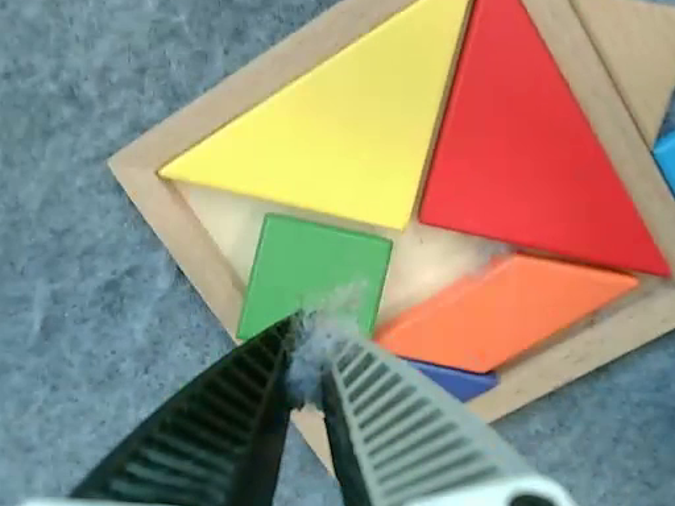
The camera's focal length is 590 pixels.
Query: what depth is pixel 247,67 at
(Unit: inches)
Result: Its depth is about 5.9 in.
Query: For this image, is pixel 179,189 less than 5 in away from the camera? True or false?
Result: False
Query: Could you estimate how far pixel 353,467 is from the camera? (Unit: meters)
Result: Pixel 353,467 sits about 0.093 m away.
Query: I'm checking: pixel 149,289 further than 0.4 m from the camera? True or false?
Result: False
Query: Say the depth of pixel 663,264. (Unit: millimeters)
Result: Pixel 663,264 sits about 156 mm away.
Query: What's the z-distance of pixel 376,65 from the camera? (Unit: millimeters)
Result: Close to 147 mm.
